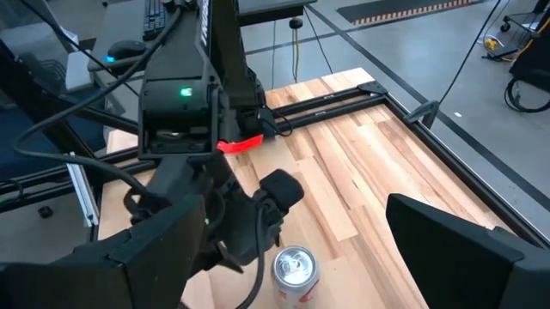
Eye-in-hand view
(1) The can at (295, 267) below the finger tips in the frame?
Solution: Yes.
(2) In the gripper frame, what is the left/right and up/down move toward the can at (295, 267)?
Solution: Move 0.7 in right and 7.7 in down.
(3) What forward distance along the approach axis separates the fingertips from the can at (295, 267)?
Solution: Estimated 7.1 in.
